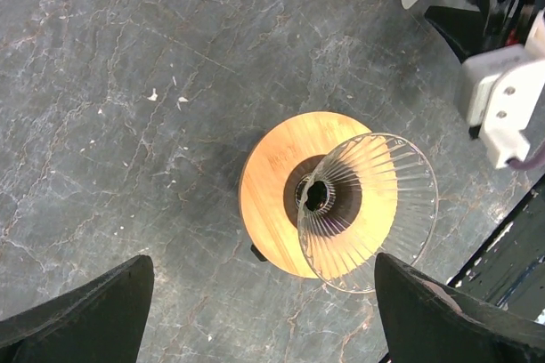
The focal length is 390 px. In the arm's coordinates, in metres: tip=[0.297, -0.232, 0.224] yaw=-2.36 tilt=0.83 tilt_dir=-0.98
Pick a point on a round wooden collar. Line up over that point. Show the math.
Round wooden collar: pixel (285, 156)
Where the gripper would land: (217, 219)
Error right in the image ≈ 0.039 m
Error up in the image ≈ 0.051 m
Image right, in the arm's axes = (cos(yaw), sin(yaw)) = (cos(-2.36), sin(-2.36)) = (-0.710, -0.704)
Image up, in the arm's axes = (-sin(yaw), cos(yaw)) = (0.704, -0.710)
Move = error right * image right + error up * image up = 0.039 * (-0.710, -0.704) + 0.051 * (0.704, -0.710) = (0.008, -0.064) m
Goal = tip + move = (0.297, -0.232) + (0.008, -0.064) = (0.305, -0.296) m
Distance to move = sqrt(0.008^2 + (-0.064)^2) = 0.064 m
Lined up before the move (within 0.02 m)? 0.064 >= 0.02, so no
